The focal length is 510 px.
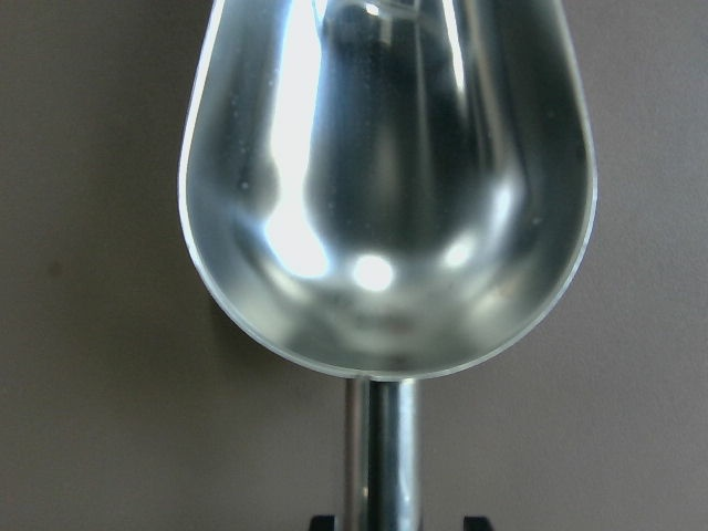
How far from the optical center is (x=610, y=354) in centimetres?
16.8

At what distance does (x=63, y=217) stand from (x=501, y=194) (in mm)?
140

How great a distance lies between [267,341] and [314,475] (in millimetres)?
78

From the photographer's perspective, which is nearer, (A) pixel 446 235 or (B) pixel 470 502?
(A) pixel 446 235

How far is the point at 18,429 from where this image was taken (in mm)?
173

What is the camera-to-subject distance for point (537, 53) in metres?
0.15

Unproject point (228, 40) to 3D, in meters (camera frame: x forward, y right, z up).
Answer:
(0.137, -0.034, 0.060)

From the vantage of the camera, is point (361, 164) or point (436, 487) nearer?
point (361, 164)

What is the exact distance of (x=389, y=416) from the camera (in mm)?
115

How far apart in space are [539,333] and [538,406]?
0.02m

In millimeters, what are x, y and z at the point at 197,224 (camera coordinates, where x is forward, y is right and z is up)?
(127, -39, 10)

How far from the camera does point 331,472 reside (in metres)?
0.17

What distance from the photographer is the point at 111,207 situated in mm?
168

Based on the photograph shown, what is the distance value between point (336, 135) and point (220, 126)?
0.03 metres

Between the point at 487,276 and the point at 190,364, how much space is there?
0.10 meters

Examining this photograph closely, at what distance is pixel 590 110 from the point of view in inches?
6.43

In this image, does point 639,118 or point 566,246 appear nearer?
point 566,246

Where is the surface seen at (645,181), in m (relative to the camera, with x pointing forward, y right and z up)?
(0.164, 0.093, 0.026)

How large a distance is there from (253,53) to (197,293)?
7.7cm

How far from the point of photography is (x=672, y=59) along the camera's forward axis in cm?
16.2

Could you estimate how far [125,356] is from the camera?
0.17 m
